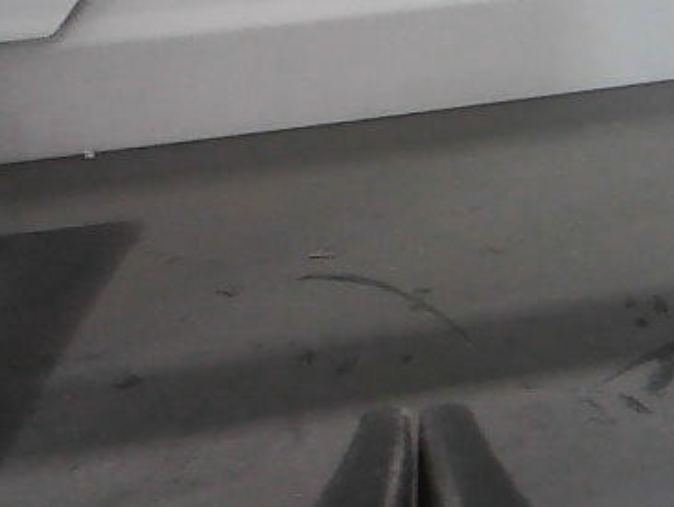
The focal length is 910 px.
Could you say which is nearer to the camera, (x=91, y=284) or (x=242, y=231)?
(x=91, y=284)

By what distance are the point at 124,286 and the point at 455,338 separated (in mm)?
260

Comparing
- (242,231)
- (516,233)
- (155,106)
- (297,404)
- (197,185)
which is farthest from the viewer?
(155,106)

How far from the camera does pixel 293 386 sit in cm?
51.3

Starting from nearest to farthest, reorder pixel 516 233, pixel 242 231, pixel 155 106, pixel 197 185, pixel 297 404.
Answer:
pixel 297 404 → pixel 516 233 → pixel 242 231 → pixel 197 185 → pixel 155 106

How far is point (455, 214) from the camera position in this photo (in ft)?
2.371

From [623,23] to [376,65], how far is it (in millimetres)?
287

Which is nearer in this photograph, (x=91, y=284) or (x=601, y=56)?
(x=91, y=284)

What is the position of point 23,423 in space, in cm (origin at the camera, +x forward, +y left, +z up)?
(51.3, 16.9, -9.2)

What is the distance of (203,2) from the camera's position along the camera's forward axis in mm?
961

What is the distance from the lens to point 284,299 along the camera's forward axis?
2.028ft

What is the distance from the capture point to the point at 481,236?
67.6 centimetres

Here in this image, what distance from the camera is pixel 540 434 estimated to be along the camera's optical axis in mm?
442

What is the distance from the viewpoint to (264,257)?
0.692 meters

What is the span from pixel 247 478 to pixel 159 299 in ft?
0.757

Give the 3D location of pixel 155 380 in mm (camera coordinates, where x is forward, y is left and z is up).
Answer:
(539, 105, -74)

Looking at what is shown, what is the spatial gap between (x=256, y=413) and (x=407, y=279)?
0.173m

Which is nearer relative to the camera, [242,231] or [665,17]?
[242,231]

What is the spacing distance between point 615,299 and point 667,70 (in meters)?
0.577

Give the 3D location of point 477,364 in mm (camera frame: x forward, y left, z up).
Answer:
(509, -80, -63)

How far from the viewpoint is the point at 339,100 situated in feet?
3.333

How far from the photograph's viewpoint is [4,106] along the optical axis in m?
0.989

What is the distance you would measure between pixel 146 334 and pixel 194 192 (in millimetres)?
281
